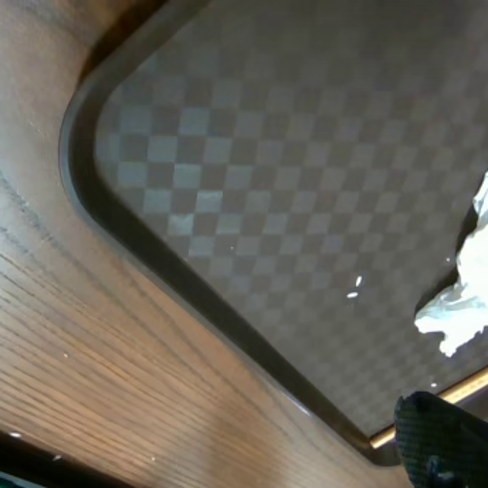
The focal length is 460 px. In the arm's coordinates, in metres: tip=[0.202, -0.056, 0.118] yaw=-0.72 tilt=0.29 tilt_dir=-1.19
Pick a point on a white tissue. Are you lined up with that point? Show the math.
White tissue: at (468, 307)
Spot straight below the gripper: (102, 175)
Gap right in the image ~ 0.219 m
Gap up in the image ~ -0.103 m
Image right, in the arm's axes = (cos(yaw), sin(yaw)) = (cos(-0.72), sin(-0.72)) = (0.752, -0.659)
Image up, in the arm's axes = (-sin(yaw), cos(yaw)) = (0.659, 0.752)
Move = gap right * image right + gap up * image up = 0.219 * (0.752, -0.659) + (-0.103) * (0.659, 0.752) = (0.097, -0.222) m
Goal = tip + move = (0.202, -0.056) + (0.097, -0.222) = (0.299, -0.278) m
Length of the move = sqrt(0.097**2 + (-0.222)**2) = 0.242 m
Lined up (within 0.02 m)? 0.242 >= 0.02, so no
